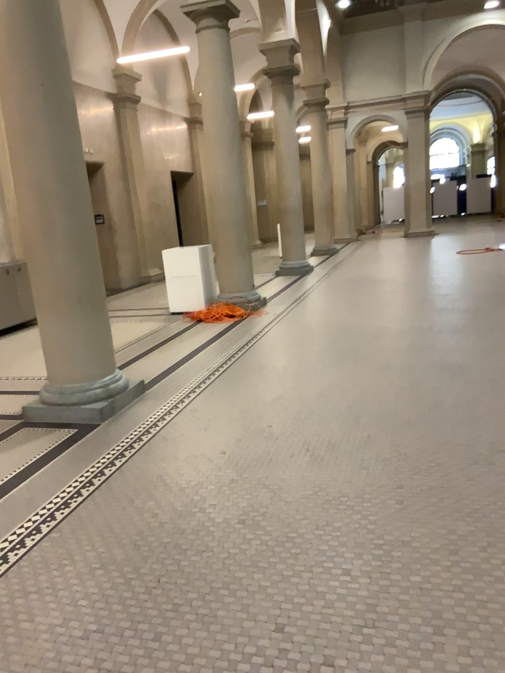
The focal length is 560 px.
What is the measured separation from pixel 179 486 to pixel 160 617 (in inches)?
41.3

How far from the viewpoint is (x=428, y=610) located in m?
2.05

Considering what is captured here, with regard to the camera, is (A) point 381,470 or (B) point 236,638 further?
(A) point 381,470

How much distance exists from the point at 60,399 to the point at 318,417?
6.85 ft

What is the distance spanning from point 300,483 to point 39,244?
2623 millimetres

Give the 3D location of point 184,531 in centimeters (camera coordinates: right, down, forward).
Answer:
(-32, 97, 271)

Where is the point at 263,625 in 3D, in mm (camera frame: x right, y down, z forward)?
(43, 1080, 2045)

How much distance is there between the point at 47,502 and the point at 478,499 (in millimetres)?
2263

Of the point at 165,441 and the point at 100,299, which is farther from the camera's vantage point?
the point at 100,299

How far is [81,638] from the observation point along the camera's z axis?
2061 mm

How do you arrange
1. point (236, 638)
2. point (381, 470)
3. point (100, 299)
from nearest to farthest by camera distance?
point (236, 638) < point (381, 470) < point (100, 299)

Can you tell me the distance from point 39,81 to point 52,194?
2.56ft

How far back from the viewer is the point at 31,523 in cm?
288

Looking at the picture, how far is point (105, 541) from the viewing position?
2680 mm

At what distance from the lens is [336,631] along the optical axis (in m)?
1.99

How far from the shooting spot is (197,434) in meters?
3.88

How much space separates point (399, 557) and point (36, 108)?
146 inches

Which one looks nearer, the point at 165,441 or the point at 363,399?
the point at 165,441

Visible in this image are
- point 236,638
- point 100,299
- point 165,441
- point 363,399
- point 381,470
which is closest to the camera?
point 236,638

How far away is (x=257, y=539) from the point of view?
259 centimetres

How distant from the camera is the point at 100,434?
13.2 ft

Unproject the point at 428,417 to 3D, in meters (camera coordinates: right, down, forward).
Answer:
(1.19, 0.60, 3.77)

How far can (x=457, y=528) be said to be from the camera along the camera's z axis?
8.25 ft
